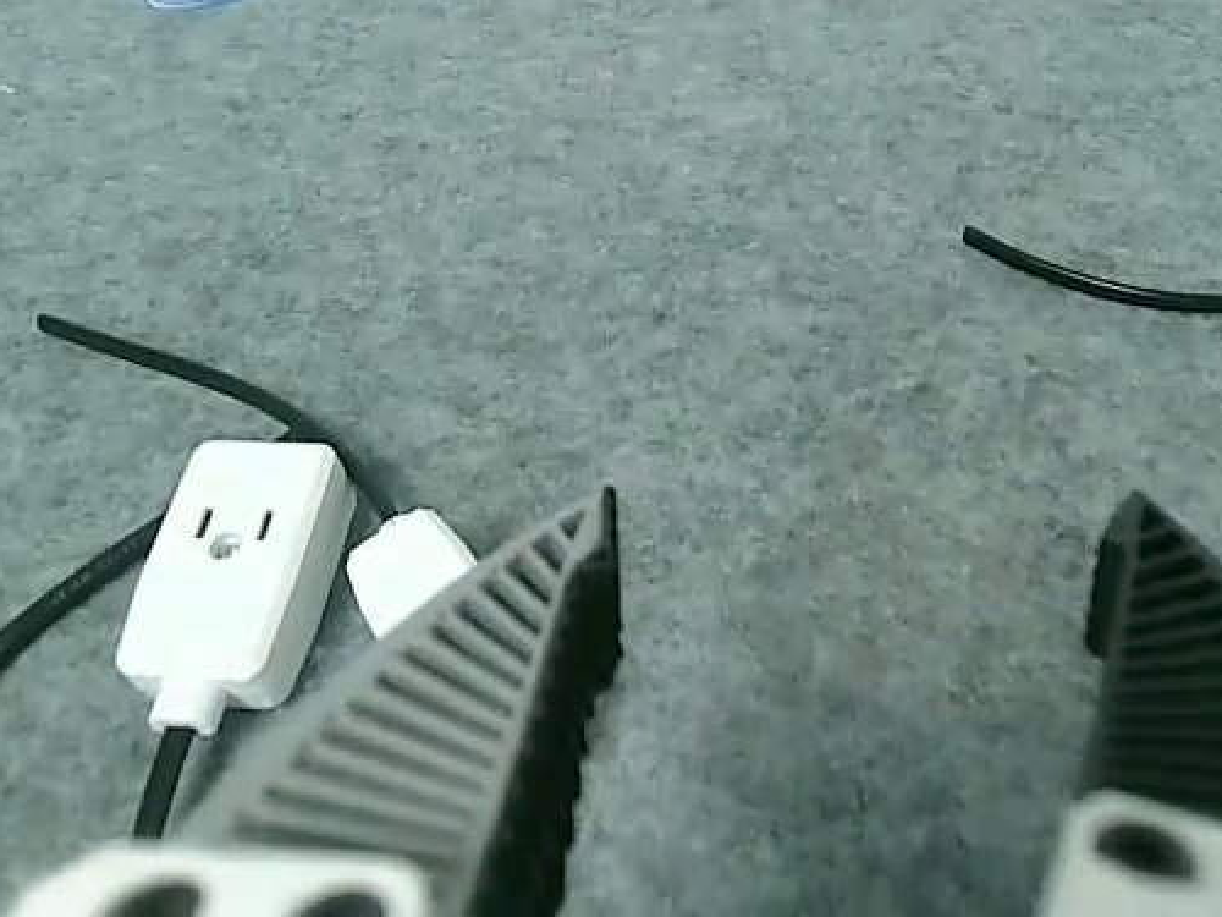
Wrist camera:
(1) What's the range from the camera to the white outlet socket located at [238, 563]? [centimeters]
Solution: Its depth is about 21.0 cm.
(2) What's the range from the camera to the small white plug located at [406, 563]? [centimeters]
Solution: Its depth is about 19.9 cm.
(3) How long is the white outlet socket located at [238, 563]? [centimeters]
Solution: Around 5.7 cm long.
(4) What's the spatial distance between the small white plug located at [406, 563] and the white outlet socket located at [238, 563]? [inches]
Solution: ~1.4 in
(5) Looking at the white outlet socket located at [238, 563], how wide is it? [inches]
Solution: 1.3 in wide.
